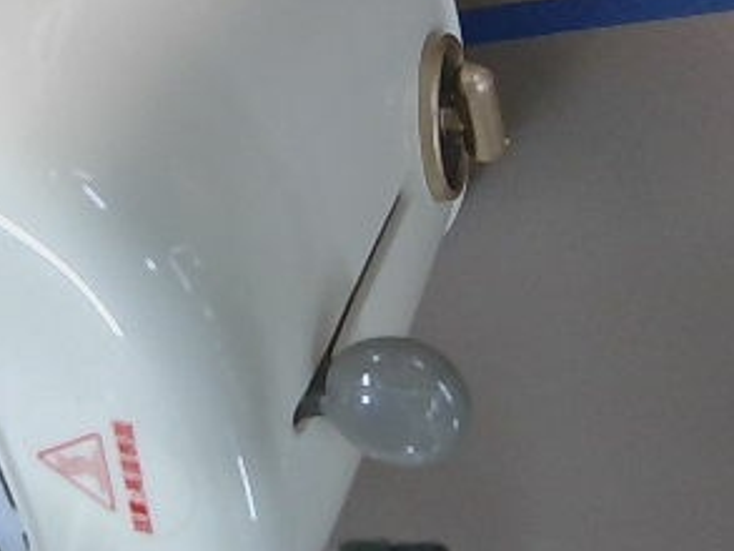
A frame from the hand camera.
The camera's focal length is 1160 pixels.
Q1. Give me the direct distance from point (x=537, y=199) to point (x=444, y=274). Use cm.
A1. 4.0 cm.

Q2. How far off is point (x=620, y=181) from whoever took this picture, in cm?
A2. 31.7 cm.

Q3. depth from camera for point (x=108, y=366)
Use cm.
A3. 17.4 cm.

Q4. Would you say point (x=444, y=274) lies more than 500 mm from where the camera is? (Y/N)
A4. N.

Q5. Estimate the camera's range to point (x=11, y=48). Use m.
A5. 0.183 m.

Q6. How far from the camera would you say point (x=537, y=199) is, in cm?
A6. 32.7 cm.

